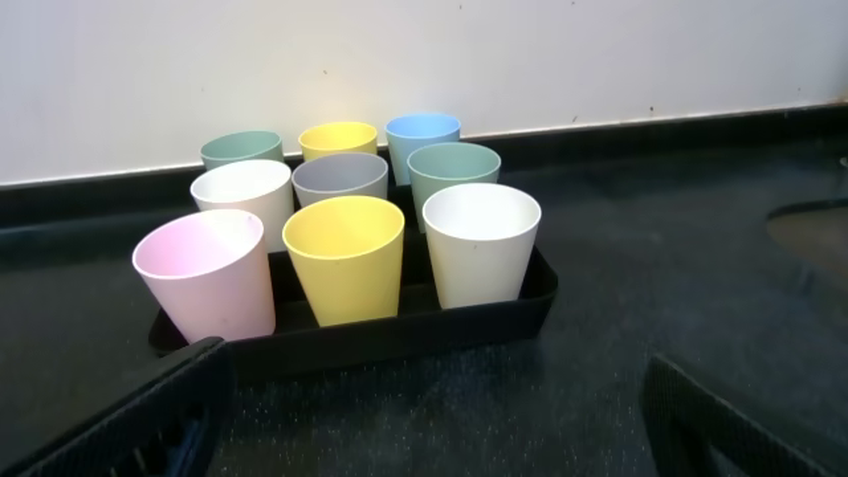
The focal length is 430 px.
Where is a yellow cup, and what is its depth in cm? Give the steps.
Pixel: (342, 232)
Opposite edges: (339, 198), (357, 320)
Size in pixels = √((357 - 339)² + (320 - 198)²) = 123 px
Actual size ≈ 8.1 cm
Distance = focal length · actual size / size in pixels = 430 · 8.1 / 123 = 28.3 cm
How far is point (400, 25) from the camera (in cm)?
41.2
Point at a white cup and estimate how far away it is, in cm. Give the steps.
Pixel: (481, 216)
Opposite edges: (477, 183), (493, 301)
Size in pixels = √((493 - 477)² + (301 - 183)²) = 119 px
Actual size ≈ 8.2 cm
Distance = focal length · actual size / size in pixels = 430 · 8.2 / 119 = 29.6 cm
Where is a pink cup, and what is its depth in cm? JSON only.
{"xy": [202, 257], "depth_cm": 28.5}
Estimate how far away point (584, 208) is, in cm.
43.4
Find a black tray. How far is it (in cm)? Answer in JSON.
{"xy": [305, 349], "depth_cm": 26.5}
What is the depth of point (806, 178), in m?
0.475
